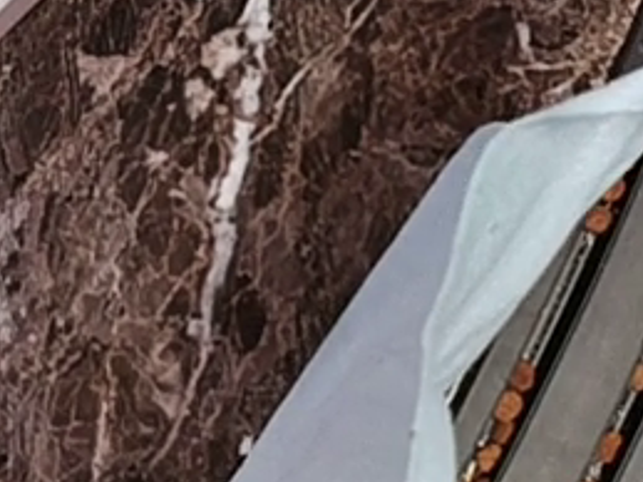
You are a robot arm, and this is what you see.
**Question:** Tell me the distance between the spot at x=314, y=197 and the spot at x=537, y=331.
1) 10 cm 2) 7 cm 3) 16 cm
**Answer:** 2

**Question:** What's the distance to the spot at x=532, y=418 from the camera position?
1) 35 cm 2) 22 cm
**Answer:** 2

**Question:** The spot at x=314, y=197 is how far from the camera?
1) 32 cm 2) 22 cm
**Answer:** 2

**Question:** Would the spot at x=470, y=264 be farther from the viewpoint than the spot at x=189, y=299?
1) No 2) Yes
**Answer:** 1

